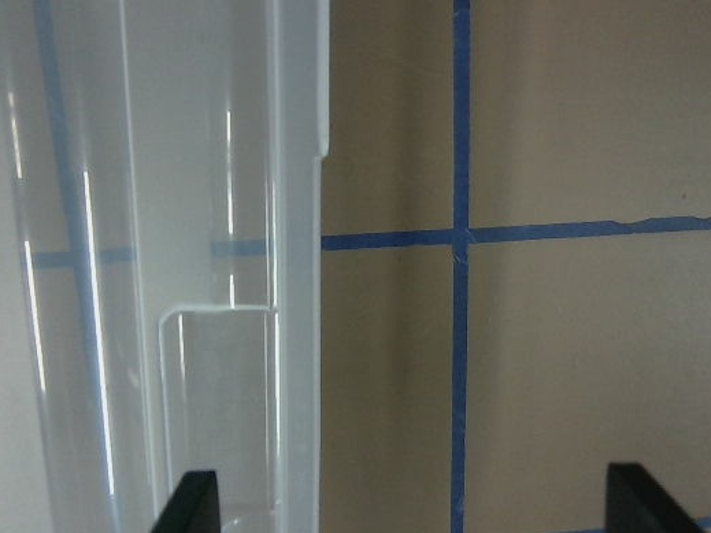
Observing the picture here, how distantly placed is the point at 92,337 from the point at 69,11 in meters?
0.20

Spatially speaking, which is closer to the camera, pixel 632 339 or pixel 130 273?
pixel 130 273

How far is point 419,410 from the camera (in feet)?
1.47

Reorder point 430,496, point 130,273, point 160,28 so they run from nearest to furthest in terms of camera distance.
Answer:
point 160,28 < point 130,273 < point 430,496

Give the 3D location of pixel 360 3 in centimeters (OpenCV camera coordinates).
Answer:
(0.3, -15.5, 37.3)

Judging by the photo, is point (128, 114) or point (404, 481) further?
point (404, 481)

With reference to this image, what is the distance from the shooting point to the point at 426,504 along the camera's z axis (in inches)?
18.48

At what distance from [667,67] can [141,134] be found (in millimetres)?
330

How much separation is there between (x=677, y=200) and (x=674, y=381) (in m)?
0.13

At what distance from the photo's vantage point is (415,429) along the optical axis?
0.45 meters

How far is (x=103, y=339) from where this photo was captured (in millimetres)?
413

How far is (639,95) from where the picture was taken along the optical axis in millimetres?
402

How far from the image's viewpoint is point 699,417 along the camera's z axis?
0.47 metres

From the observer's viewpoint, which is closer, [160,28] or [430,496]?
[160,28]

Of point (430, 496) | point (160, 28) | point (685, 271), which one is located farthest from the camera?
point (430, 496)

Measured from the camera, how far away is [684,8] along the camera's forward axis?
0.39m

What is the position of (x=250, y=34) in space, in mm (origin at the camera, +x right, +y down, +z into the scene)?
(-62, -136, 372)

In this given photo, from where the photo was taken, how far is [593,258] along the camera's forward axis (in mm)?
430

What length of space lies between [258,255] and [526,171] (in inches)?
7.13

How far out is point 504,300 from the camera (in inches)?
17.01

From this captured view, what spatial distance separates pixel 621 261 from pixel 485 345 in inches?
4.27

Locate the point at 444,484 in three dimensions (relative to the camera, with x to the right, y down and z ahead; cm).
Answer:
(6.5, 15.8, 46.6)

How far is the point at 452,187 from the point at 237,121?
14.1cm
